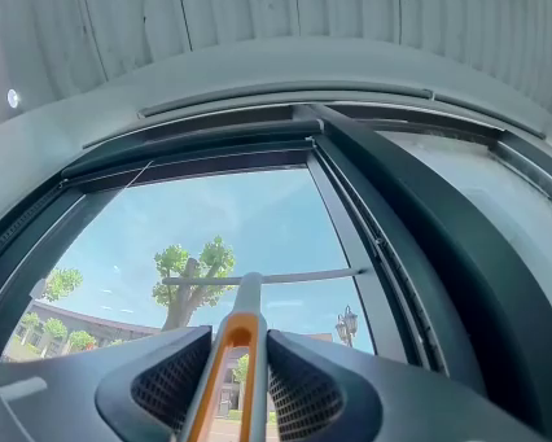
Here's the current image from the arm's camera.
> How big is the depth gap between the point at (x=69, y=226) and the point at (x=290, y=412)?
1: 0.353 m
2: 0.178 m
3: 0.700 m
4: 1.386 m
1
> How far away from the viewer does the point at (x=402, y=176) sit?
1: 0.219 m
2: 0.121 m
1
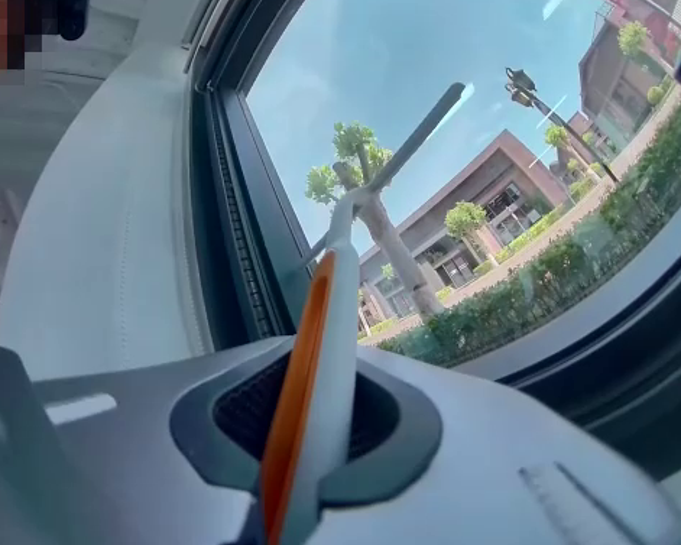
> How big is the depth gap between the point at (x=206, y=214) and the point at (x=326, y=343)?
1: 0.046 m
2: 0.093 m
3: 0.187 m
3
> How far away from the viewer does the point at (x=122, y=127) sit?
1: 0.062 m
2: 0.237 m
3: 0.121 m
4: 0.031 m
2
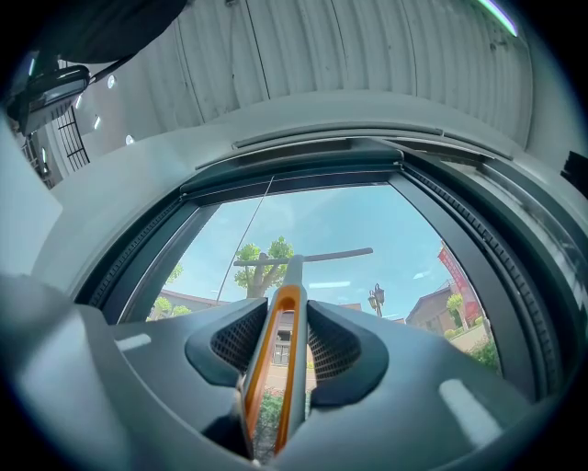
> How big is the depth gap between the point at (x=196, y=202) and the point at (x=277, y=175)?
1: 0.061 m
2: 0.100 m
2
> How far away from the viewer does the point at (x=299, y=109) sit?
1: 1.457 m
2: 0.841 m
2
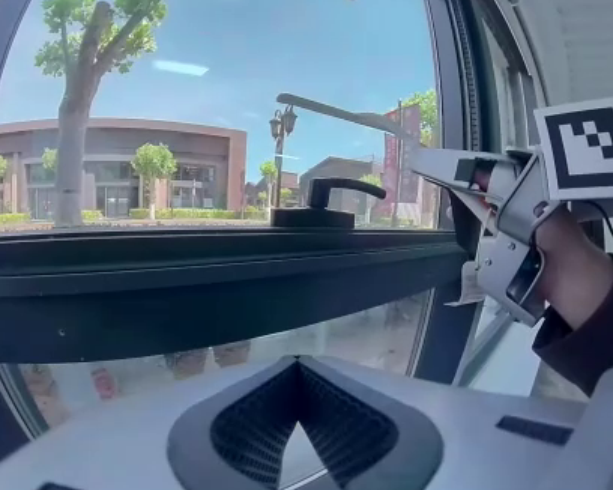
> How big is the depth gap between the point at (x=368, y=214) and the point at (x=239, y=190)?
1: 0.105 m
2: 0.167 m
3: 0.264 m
1
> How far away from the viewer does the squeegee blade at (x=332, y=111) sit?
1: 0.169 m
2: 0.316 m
2
